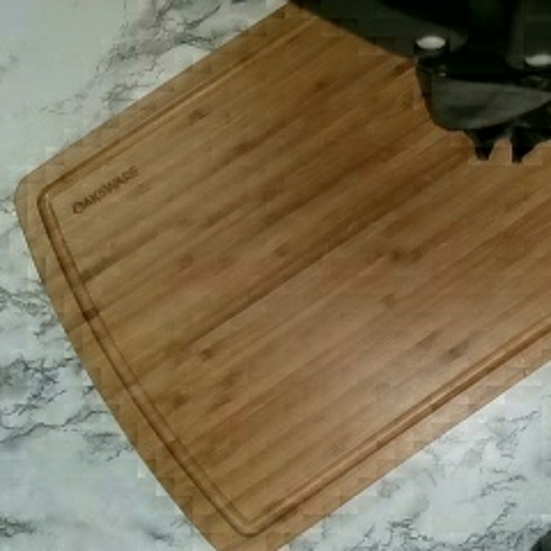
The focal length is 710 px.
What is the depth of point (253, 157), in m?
0.466
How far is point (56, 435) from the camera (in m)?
0.456
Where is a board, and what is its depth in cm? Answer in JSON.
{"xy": [340, 299], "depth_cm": 45.5}
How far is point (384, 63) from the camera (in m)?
0.468
